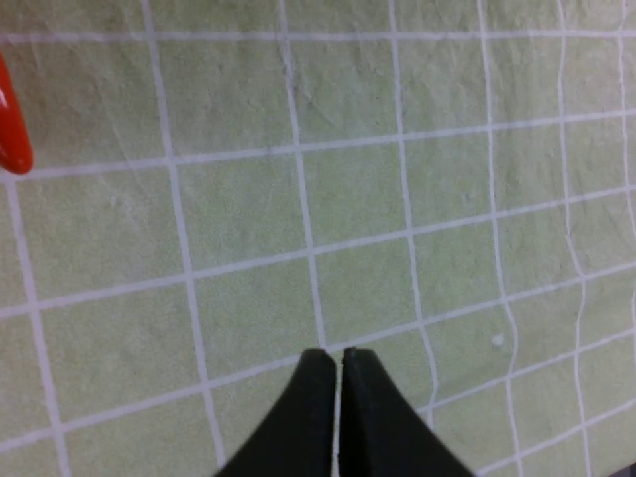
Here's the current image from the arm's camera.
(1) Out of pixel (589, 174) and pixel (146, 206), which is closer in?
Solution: Pixel (146, 206)
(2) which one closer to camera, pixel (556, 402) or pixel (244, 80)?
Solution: Pixel (244, 80)
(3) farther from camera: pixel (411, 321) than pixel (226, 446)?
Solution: Yes
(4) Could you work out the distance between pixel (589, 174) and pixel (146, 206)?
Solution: 0.220 m
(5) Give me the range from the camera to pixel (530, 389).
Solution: 0.288 m
